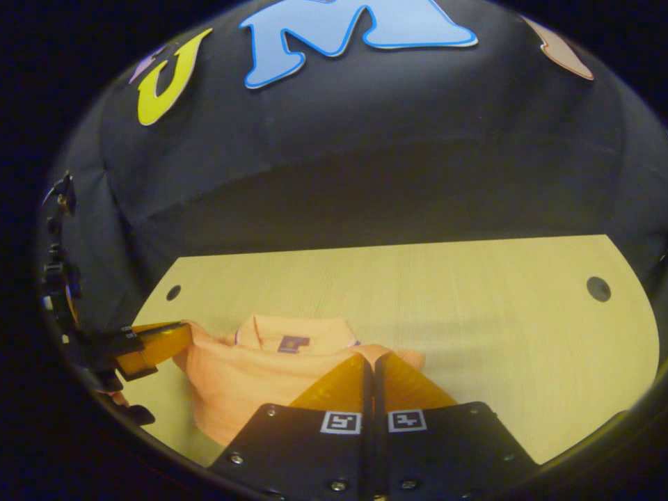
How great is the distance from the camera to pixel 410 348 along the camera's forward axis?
0.215 meters

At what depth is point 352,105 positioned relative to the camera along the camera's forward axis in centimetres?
24.8

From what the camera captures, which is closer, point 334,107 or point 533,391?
point 533,391

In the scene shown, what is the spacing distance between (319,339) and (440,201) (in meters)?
0.282

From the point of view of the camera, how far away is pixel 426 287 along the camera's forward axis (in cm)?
27.8

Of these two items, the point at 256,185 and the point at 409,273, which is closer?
the point at 409,273

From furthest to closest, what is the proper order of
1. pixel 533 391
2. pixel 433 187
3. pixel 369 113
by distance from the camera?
pixel 433 187 > pixel 369 113 > pixel 533 391

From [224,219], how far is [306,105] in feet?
1.049

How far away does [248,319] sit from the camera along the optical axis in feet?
1.001

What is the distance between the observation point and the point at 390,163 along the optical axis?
291 millimetres

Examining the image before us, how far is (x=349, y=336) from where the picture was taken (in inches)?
9.49

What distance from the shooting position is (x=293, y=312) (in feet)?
1.011

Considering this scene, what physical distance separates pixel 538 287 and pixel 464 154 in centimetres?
23.9

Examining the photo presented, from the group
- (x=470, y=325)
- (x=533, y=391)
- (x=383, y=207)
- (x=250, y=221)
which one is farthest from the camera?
(x=250, y=221)

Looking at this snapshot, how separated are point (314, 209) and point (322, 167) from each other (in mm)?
85

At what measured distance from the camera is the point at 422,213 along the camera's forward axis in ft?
1.082

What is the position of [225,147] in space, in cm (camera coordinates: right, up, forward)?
(-21.0, 21.3, 33.9)

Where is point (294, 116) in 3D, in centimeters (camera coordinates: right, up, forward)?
(-6.9, 22.7, 27.8)

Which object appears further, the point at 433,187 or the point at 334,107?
the point at 433,187

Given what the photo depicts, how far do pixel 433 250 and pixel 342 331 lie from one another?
0.206 metres

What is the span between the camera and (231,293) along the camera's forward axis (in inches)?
15.13

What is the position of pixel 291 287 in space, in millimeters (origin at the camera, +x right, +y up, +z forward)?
(-71, -66, 355)

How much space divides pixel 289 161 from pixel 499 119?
0.327 metres
